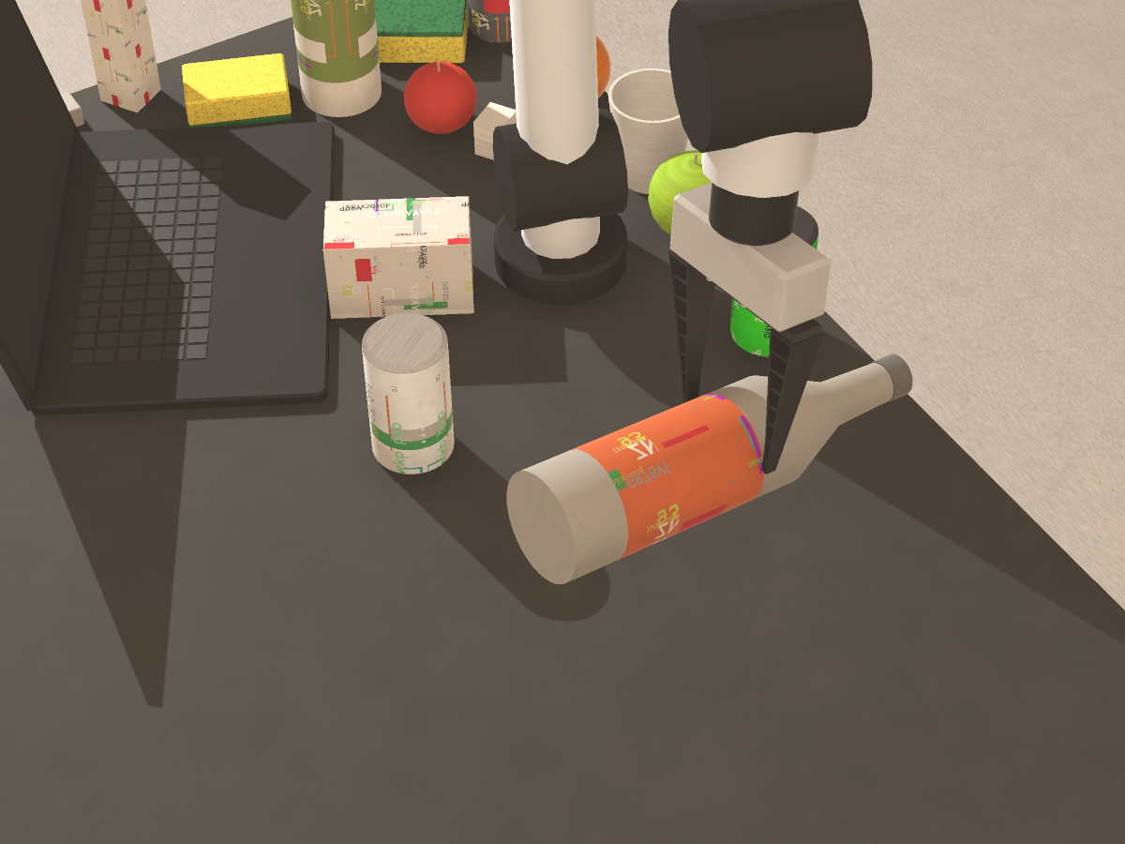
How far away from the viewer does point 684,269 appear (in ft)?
4.662

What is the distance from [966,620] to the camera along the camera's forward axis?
1653mm

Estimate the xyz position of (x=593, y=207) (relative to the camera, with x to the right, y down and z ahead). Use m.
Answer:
(0.026, -0.179, 1.840)

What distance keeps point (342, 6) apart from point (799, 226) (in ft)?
1.616

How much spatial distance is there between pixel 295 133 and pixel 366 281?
0.825ft

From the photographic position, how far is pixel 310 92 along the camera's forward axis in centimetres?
206.9

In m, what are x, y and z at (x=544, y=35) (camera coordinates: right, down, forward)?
(-0.014, -0.304, 1.737)

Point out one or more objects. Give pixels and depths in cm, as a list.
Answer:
- cup [646, 123]: 192.4 cm
- bottle [678, 469]: 138.9 cm

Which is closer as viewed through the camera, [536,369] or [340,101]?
[536,369]

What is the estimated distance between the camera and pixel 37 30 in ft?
11.287

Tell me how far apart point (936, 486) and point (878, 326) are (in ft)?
4.050

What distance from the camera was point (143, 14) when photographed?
6.690 ft

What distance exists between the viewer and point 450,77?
2.020 meters

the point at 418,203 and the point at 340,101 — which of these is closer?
the point at 418,203

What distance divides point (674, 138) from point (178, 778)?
0.734 m

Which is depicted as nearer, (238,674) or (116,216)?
(238,674)

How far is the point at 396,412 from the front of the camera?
1705mm

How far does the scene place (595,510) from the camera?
4.455ft
